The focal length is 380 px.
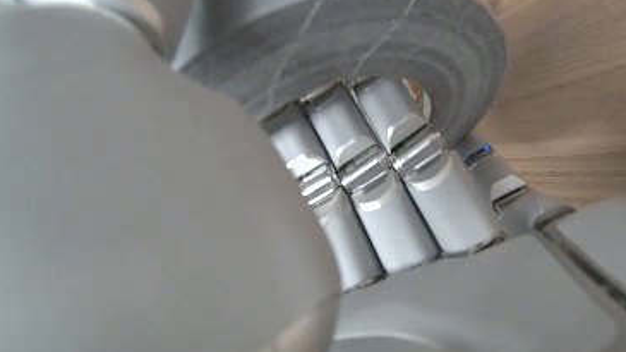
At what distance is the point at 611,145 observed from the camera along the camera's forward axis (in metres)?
0.23

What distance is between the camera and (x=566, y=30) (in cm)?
22.1

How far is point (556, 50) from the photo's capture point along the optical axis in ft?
0.76

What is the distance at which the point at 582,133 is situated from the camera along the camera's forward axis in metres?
0.24

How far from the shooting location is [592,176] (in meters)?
0.25

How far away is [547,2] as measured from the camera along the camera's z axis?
0.22 meters

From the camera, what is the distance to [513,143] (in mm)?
303

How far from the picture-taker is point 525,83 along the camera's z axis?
26.6 centimetres
